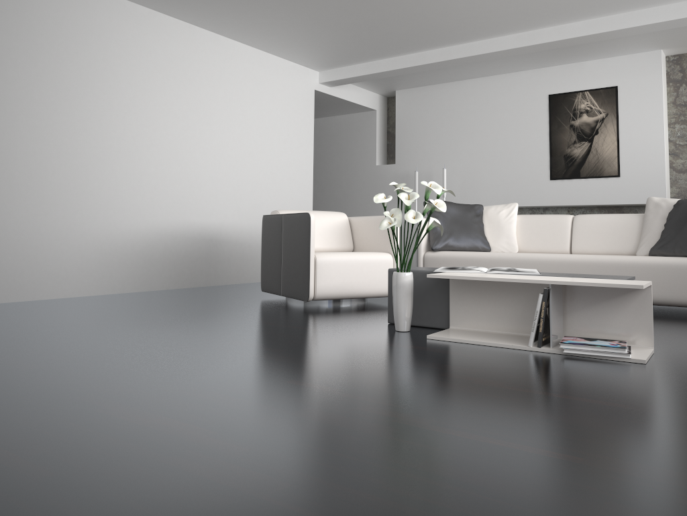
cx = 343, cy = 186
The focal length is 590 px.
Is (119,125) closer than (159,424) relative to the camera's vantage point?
No

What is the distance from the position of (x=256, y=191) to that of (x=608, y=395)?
4778 mm

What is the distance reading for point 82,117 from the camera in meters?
4.72

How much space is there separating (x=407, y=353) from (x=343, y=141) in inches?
245

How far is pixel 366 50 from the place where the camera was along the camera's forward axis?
638cm

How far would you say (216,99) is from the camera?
5.88m

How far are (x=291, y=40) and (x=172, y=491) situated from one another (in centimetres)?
538

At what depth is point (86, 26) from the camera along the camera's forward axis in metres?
4.77

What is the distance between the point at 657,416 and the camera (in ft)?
5.51

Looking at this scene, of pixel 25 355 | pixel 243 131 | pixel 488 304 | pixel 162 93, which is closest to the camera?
pixel 25 355

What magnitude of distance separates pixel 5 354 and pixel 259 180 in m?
4.01

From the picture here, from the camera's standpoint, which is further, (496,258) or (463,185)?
(463,185)

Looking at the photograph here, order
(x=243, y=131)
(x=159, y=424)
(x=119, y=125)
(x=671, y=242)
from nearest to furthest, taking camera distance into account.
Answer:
(x=159, y=424)
(x=671, y=242)
(x=119, y=125)
(x=243, y=131)

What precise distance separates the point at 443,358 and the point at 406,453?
112 cm

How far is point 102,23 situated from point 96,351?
3.28 m

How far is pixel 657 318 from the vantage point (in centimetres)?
375

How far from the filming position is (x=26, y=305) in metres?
4.06

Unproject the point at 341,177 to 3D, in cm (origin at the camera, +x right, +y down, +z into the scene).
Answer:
(-3, -14, 858)

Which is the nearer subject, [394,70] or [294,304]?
[294,304]

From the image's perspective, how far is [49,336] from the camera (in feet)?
9.40

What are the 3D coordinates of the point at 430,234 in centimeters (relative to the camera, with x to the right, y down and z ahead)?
(74, 40, 502)

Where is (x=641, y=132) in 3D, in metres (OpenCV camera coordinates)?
(3.18, -0.59, 6.31)

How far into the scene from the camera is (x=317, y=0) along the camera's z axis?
16.6 ft
